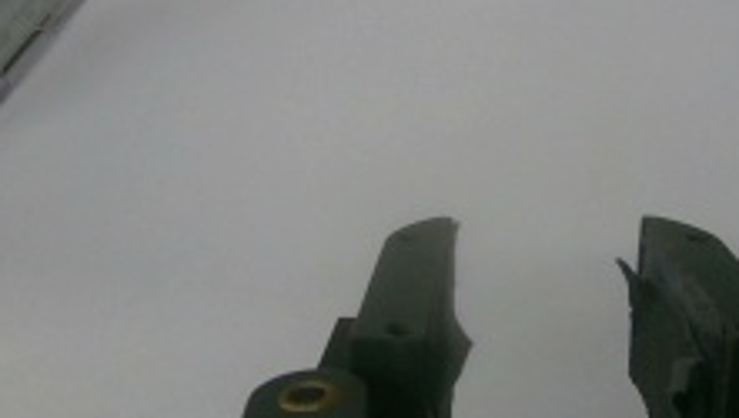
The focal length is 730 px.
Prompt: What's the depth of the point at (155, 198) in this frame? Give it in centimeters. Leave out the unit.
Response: 28.1

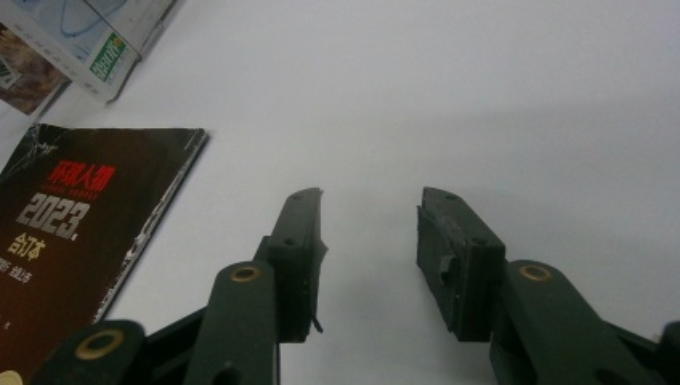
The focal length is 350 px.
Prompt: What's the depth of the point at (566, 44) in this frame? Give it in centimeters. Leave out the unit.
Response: 13.6

